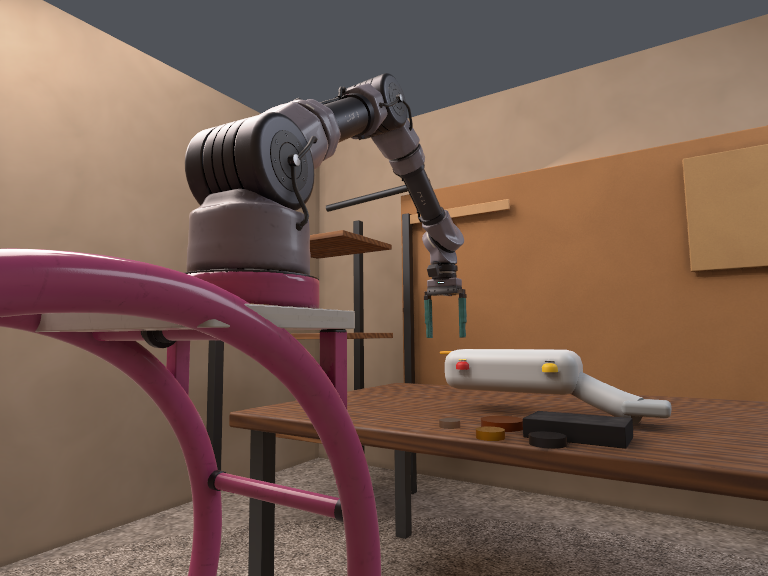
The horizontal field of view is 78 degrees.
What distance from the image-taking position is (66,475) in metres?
2.243

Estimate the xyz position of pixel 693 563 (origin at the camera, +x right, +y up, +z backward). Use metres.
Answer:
(1.297, -1.154, -1.975)

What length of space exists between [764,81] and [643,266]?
1.161 metres

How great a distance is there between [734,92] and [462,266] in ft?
5.543

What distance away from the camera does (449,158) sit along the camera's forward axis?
3.359 m

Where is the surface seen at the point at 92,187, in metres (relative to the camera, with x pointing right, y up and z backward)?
(-1.500, 0.517, -2.426)

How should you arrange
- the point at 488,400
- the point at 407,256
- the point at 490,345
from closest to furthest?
the point at 488,400, the point at 490,345, the point at 407,256

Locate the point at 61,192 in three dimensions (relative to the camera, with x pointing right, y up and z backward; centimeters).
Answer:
(-157.5, 46.6, -230.2)

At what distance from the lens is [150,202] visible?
105.93 inches

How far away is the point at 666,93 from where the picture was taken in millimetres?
2662

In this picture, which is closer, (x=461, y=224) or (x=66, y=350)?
(x=66, y=350)

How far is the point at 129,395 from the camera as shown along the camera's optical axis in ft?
8.268

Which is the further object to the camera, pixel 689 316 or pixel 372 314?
pixel 372 314

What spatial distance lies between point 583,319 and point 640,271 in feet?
1.196

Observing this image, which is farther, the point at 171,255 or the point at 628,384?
the point at 171,255

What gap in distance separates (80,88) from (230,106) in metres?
0.988

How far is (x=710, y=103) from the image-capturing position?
254.6cm

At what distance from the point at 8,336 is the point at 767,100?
382.5 cm

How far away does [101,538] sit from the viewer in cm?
228.8

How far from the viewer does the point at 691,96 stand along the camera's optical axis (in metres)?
2.596

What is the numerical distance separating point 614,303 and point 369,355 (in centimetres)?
179.6

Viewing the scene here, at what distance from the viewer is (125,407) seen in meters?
2.498

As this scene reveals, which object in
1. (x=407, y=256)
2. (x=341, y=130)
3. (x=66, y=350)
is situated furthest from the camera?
(x=407, y=256)
